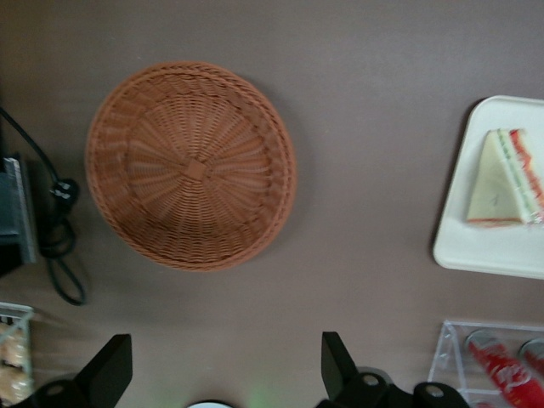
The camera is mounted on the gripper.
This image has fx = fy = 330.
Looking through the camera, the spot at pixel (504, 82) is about 18.0 in away.
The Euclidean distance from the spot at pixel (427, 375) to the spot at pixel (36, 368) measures 29.1 in.
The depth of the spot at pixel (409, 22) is 17.3 in.
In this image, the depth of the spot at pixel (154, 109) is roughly 18.5 in.
